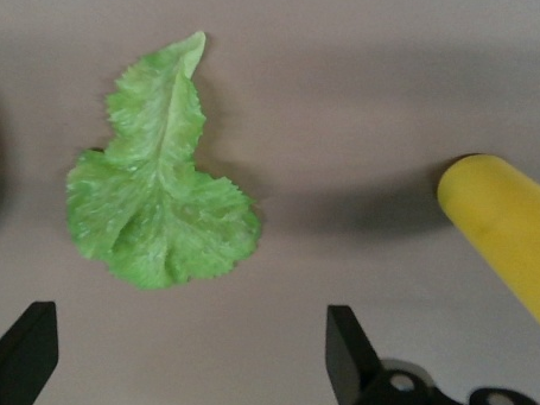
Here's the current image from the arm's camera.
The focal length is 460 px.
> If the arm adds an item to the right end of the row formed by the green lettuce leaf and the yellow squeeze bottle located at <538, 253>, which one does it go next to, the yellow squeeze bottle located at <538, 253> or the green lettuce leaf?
the yellow squeeze bottle
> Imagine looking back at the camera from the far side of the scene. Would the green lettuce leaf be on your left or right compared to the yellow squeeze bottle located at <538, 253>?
right
